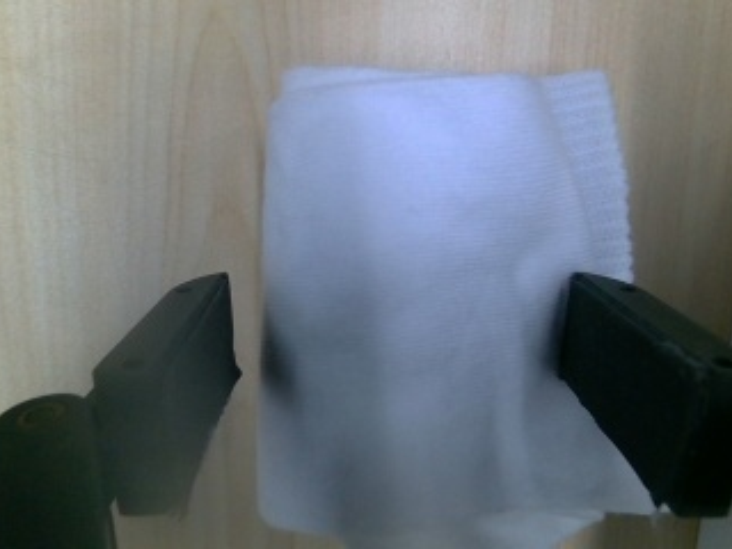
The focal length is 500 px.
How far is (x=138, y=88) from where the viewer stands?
11.4 centimetres

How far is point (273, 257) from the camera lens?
0.110 metres

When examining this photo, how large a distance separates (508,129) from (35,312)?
0.119 metres

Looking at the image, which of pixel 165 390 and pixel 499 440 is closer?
pixel 165 390

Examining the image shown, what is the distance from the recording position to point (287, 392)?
0.104 metres

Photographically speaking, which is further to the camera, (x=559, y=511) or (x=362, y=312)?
(x=559, y=511)

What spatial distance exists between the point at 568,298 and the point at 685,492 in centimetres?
3.8

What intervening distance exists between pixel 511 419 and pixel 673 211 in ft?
0.220

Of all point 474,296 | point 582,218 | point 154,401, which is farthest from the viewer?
point 474,296

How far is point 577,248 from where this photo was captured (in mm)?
98

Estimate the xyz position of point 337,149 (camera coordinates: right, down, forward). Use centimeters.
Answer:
(-0.5, -2.3, 9.1)

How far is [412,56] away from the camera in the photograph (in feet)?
0.380

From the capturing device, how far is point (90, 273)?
0.121 metres

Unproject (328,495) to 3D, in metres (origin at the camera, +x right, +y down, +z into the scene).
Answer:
(-0.008, 0.049, 0.109)

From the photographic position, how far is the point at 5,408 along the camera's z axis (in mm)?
126

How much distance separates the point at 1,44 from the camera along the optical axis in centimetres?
11.1

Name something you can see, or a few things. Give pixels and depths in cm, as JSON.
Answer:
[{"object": "folded white cloth", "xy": [431, 319], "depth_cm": 11.8}]

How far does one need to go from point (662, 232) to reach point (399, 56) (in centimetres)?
7.9
